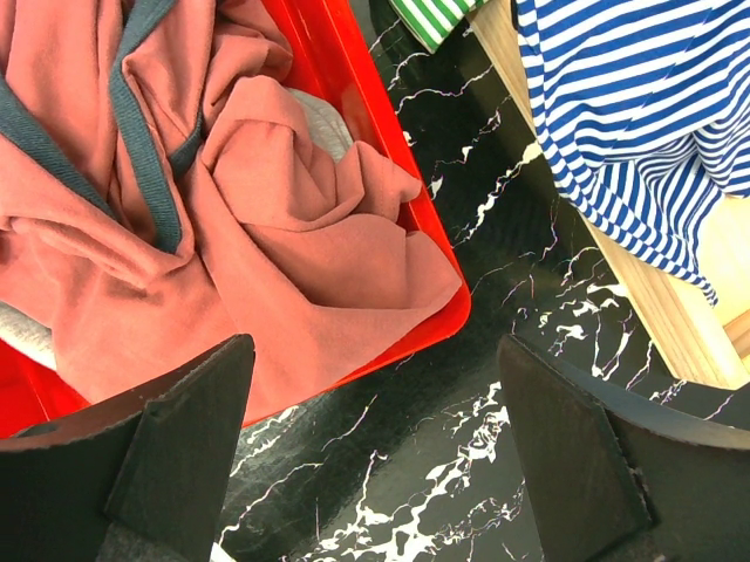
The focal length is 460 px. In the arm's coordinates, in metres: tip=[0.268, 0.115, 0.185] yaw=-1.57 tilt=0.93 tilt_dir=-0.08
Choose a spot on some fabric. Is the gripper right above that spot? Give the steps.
Fabric: pixel (264, 239)
Going straight down, the gripper lands at: (362, 336)
Offset right in the image: about -0.042 m
Offset up in the image: about 0.043 m
Image right, in the arm's axes = (cos(yaw), sin(yaw)) = (cos(-1.57), sin(-1.57)) = (0.001, -1.000)
Image up, in the arm's axes = (-sin(yaw), cos(yaw)) = (1.000, 0.001)
Move = offset right * image right + offset up * image up = -0.042 * (0.001, -1.000) + 0.043 * (1.000, 0.001) = (0.043, 0.042) m
New position = tip + move = (0.268, 0.115) + (0.043, 0.042) = (0.311, 0.157) m
Distance to move = sqrt(0.043^2 + 0.042^2) = 0.060 m
Lined up (within 0.02 m)? 0.060 >= 0.02, so no
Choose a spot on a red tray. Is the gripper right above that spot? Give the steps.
Red tray: pixel (334, 69)
Going straight down, the gripper lands at: (362, 336)
Offset right in the image: about -0.011 m
Offset up in the image: about 0.161 m
Image right, in the arm's axes = (cos(yaw), sin(yaw)) = (cos(-1.57), sin(-1.57)) = (0.001, -1.000)
Image up, in the arm's axes = (-sin(yaw), cos(yaw)) = (1.000, 0.001)
Move = offset right * image right + offset up * image up = -0.011 * (0.001, -1.000) + 0.161 * (1.000, 0.001) = (0.161, 0.011) m
New position = tip + move = (0.268, 0.115) + (0.161, 0.011) = (0.429, 0.126) m
Distance to move = sqrt(0.161^2 + 0.011^2) = 0.161 m
Lined up (within 0.02 m)? 0.161 >= 0.02, so no
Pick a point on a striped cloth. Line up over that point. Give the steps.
Striped cloth: pixel (639, 84)
Going straight down, the gripper lands at: (362, 336)
Offset right in the image: about 0.134 m
Offset up in the image: about 0.120 m
Image right, in the arm's axes = (cos(yaw), sin(yaw)) = (cos(-1.57), sin(-1.57)) = (0.001, -1.000)
Image up, in the arm's axes = (-sin(yaw), cos(yaw)) = (1.000, 0.001)
Move = offset right * image right + offset up * image up = 0.134 * (0.001, -1.000) + 0.120 * (1.000, 0.001) = (0.120, -0.134) m
New position = tip + move = (0.268, 0.115) + (0.120, -0.134) = (0.388, -0.019) m
Distance to move = sqrt(0.120^2 + (-0.134)^2) = 0.180 m
Lined up already (within 0.02 m)? 0.180 >= 0.02, so no
